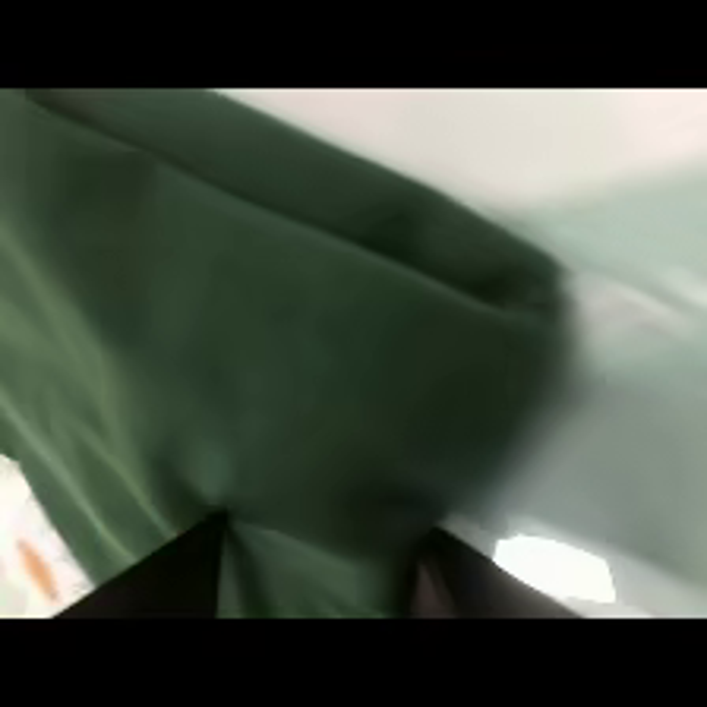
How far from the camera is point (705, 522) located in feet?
0.428

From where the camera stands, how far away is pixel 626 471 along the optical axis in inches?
5.42

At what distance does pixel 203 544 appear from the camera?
0.564 feet

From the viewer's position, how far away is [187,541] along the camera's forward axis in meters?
0.169
